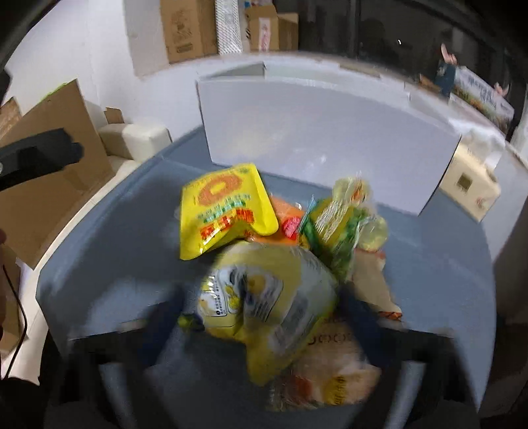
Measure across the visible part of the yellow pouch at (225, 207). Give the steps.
Actual size ≈ 8.5 cm
Edge pixels: (179, 222), (268, 194)
Size in the image = √((268 - 179)² + (222 - 194)²) = 93 px
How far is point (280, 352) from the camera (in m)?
0.079
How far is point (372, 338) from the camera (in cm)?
6.4
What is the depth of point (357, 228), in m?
0.133
